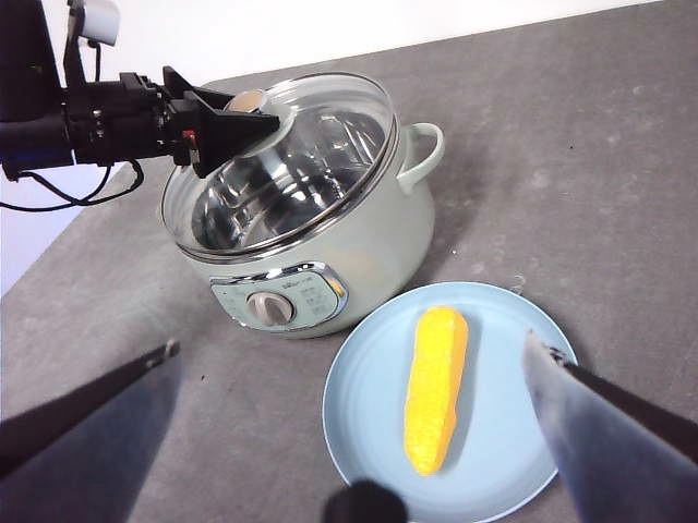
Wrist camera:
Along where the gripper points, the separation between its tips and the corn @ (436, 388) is 7.4 inches.
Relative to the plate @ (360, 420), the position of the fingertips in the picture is higher.
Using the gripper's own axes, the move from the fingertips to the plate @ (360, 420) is 0.1 inches right, 7.7 inches down and 8.4 inches forward.
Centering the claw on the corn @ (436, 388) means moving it 2.3 inches right and 5.8 inches down.
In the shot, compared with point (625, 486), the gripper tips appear higher.
